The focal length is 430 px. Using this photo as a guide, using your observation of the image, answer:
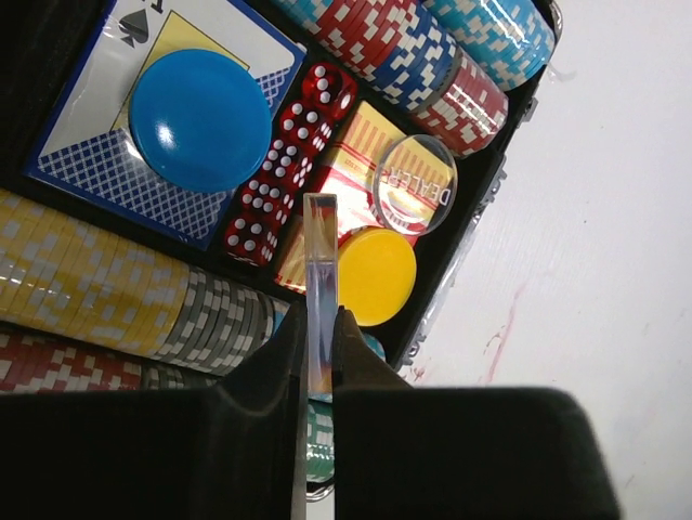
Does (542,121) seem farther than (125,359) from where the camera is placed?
Yes

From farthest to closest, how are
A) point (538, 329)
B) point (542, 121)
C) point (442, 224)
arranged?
point (538, 329), point (542, 121), point (442, 224)

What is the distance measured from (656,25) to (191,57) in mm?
367

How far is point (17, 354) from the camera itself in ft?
0.453

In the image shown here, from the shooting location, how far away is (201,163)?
15.8cm

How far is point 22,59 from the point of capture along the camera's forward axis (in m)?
0.119

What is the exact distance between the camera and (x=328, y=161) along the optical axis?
19.0cm

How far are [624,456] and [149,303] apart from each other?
0.596 meters

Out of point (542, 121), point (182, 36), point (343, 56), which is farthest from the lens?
point (542, 121)

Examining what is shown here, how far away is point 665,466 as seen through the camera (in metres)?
0.596

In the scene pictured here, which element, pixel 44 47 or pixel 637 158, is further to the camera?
pixel 637 158

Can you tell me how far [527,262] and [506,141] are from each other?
12.5 centimetres

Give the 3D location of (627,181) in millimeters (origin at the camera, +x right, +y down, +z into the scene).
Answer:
(245, -68, 363)

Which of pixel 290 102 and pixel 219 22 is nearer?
pixel 219 22

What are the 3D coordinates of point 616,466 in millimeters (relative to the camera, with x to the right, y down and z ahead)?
(332, 253, 509)

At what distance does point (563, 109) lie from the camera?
0.300m

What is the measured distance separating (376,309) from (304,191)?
0.069 meters

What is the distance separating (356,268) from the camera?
0.202m

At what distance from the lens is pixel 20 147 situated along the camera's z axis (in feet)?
0.438

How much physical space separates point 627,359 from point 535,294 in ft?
0.673

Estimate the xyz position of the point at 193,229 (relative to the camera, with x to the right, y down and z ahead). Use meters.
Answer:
(-0.060, -0.012, 0.166)

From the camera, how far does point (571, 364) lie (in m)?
0.394

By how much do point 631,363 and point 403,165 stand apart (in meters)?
0.415
